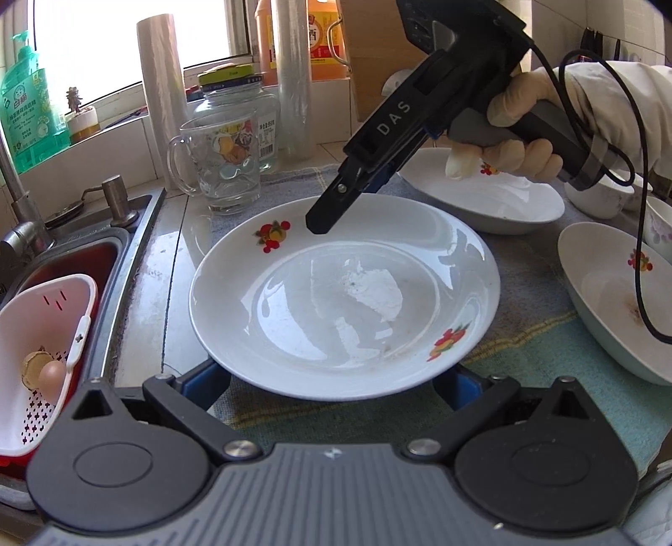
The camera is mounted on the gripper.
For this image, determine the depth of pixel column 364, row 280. It's 20.1 cm away.
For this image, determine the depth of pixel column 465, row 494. It's 4.4 cm away.
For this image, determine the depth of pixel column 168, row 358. It's 17.5 cm away.
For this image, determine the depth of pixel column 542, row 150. It's 14.9 cm away.
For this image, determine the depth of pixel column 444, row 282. It's 18.6 cm away.
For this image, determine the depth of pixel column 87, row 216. It's 34.6 cm away.
